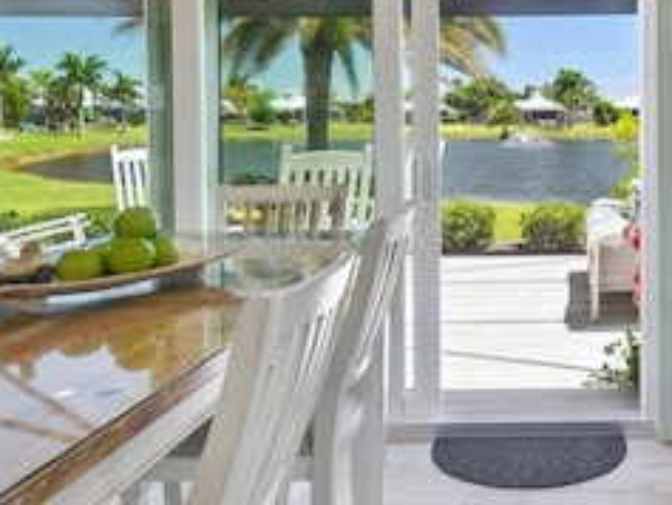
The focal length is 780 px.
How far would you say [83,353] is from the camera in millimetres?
1447

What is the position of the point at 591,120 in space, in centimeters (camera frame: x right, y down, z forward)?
(131, -68, 384)

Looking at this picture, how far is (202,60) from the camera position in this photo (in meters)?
3.33

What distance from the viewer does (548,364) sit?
155 inches

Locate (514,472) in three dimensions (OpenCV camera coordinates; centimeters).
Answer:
(66, 80, 290)

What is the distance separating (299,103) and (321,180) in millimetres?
325

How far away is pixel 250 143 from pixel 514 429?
158cm

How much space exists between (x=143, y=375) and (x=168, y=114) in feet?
7.41

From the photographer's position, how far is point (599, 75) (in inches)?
146

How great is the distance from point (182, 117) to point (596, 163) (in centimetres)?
204

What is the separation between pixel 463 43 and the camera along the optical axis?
145 inches

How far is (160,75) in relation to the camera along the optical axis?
3391 millimetres

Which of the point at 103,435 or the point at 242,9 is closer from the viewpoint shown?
the point at 103,435

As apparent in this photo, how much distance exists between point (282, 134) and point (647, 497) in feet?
6.44

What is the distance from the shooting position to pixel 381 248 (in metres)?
1.77

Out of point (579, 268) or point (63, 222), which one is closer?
point (63, 222)

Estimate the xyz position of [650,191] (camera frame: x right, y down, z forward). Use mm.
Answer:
(1214, -227, 2856)

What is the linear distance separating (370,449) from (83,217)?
6.23 feet

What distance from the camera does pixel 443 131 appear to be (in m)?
3.41

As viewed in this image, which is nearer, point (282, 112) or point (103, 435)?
point (103, 435)

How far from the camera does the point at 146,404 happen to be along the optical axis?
3.91ft

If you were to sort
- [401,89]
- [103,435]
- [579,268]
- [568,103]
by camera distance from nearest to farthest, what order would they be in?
[103,435]
[401,89]
[568,103]
[579,268]

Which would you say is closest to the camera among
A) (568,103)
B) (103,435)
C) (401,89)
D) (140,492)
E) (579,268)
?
(103,435)
